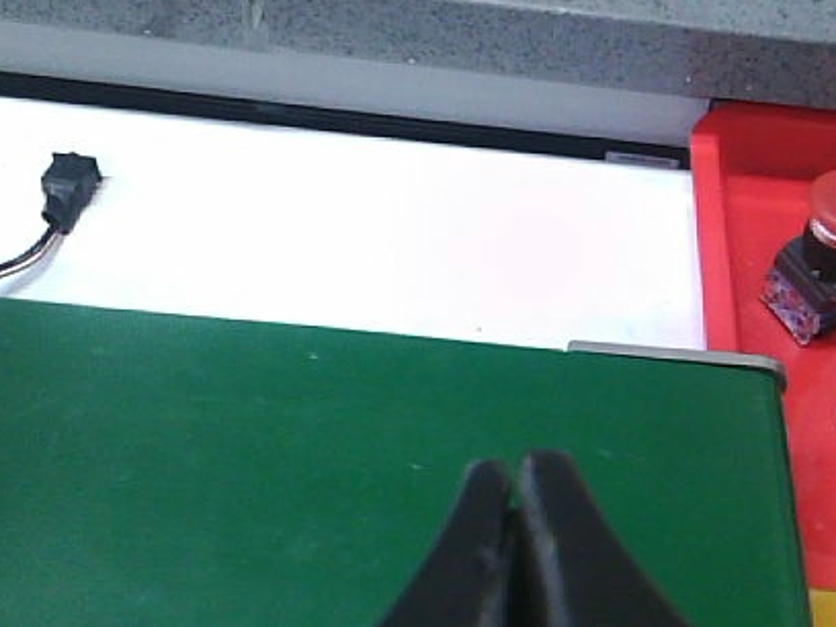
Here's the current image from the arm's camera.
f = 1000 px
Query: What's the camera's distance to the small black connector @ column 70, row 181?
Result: 473 millimetres.
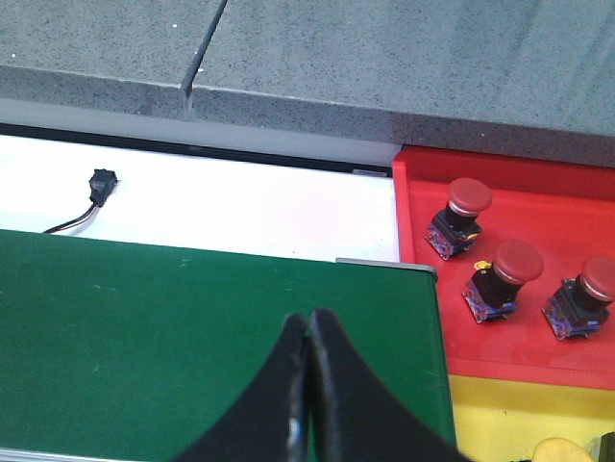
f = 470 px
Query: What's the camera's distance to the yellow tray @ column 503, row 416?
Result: 360 millimetres.
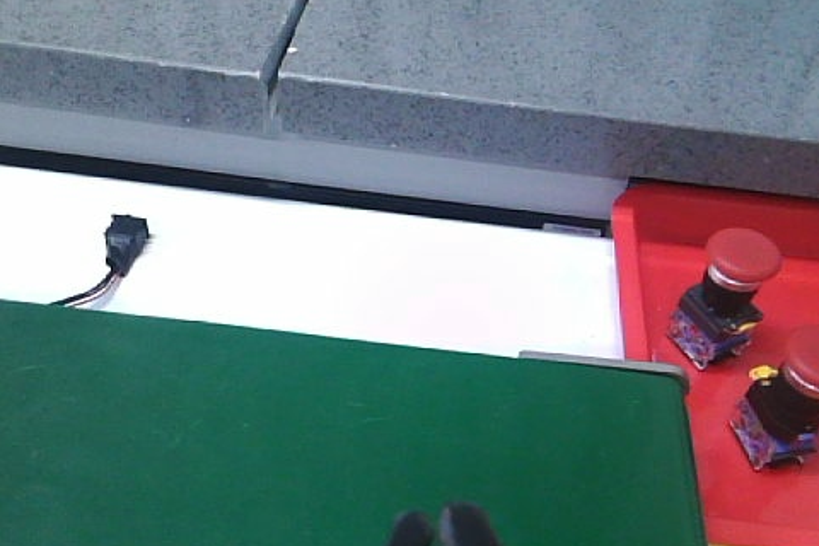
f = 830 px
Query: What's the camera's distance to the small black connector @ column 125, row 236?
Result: 506 millimetres.
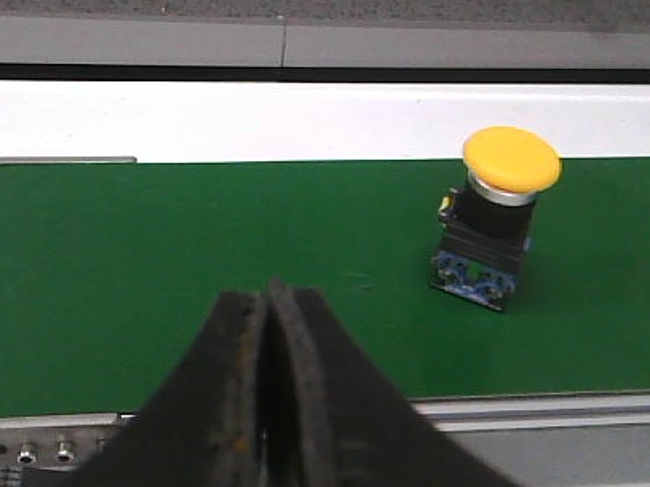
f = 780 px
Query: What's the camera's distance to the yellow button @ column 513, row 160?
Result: 325 millimetres.
